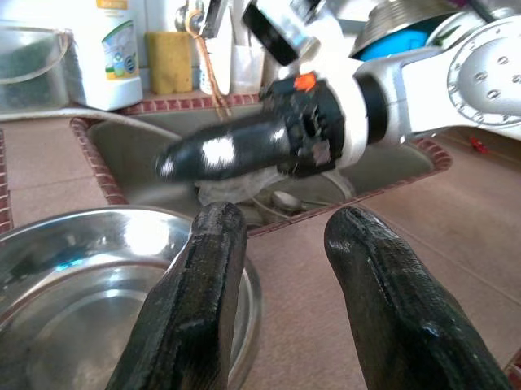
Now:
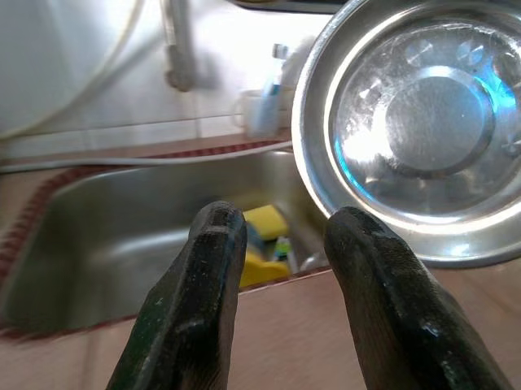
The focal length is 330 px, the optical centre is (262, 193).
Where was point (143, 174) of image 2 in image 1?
out of view
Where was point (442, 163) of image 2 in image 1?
out of view
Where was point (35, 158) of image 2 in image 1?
out of view
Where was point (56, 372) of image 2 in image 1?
out of view
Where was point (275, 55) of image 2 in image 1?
out of view
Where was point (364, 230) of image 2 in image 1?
on the gripper
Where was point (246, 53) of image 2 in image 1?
out of view
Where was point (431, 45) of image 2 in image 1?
out of view
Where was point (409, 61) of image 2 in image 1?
out of view
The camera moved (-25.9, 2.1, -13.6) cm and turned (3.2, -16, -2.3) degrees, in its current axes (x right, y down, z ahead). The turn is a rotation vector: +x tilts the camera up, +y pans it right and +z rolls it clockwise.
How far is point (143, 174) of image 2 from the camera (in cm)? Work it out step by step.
Match in image 1: out of view, so can't triangulate
Estimated depth ≈ 51.1 cm
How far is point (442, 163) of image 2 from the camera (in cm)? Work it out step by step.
Match in image 1: out of view, so can't triangulate
Estimated depth ≈ 17.2 cm
